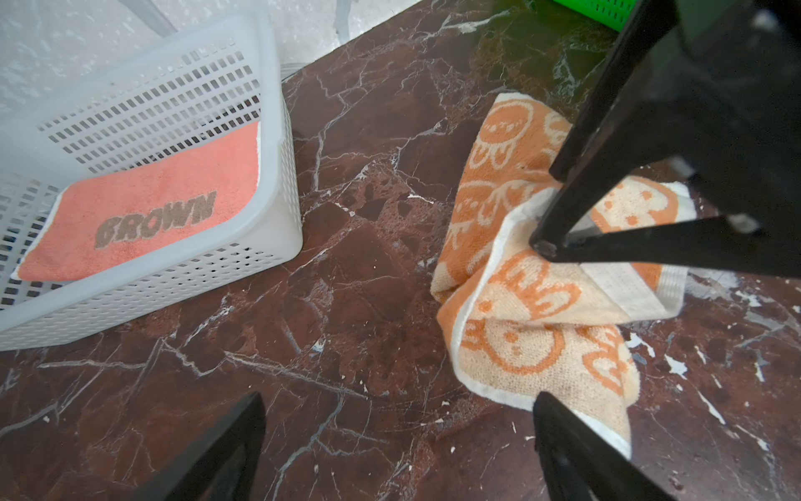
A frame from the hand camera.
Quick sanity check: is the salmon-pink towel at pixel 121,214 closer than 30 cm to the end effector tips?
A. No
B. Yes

A.

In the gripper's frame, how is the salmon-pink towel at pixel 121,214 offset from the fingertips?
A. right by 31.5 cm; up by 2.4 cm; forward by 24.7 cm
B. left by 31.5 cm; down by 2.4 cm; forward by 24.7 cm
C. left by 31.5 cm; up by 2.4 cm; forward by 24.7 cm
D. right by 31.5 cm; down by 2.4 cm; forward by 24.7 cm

B.

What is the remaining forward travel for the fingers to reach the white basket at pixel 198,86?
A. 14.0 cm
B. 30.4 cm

B.

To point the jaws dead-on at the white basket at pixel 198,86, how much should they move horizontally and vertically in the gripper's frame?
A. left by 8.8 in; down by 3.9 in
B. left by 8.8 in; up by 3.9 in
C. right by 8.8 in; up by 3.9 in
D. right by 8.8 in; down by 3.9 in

B.

